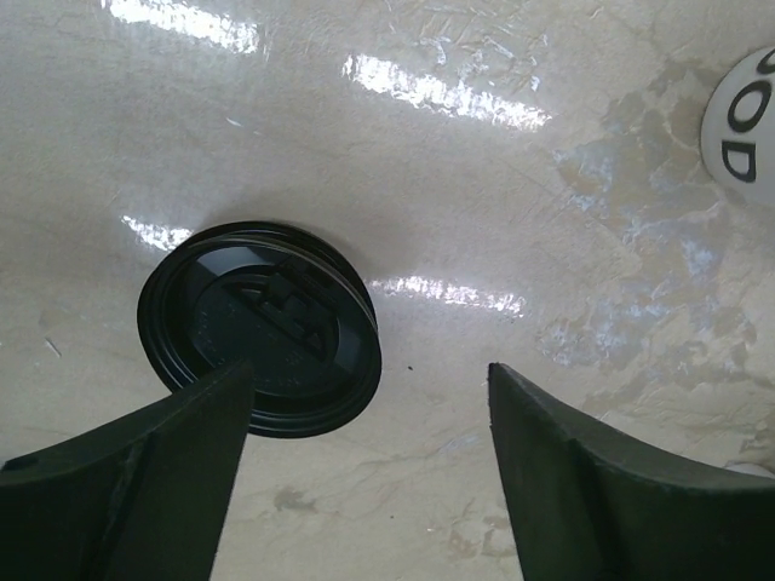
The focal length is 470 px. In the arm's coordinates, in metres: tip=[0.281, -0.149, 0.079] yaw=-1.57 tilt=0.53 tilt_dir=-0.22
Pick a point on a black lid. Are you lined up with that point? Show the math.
Black lid: at (262, 293)
Going straight down, the gripper lands at: (361, 329)
Gap right in the picture ≈ -0.037 m
Gap up in the picture ≈ 0.012 m
Picture right, in the arm's axes = (cos(yaw), sin(yaw)) = (cos(-1.57), sin(-1.57)) = (0.001, -1.000)
Picture up, in the arm's axes = (-sin(yaw), cos(yaw)) = (1.000, 0.001)
Move = gap right * picture right + gap up * picture up = -0.037 * (0.001, -1.000) + 0.012 * (1.000, 0.001) = (0.012, 0.037) m
Goal = tip + move = (0.281, -0.149) + (0.012, 0.037) = (0.293, -0.112) m
Distance to move = sqrt(0.012^2 + 0.037^2) = 0.039 m
Lined up (within 0.02 m)? 0.039 >= 0.02, so no
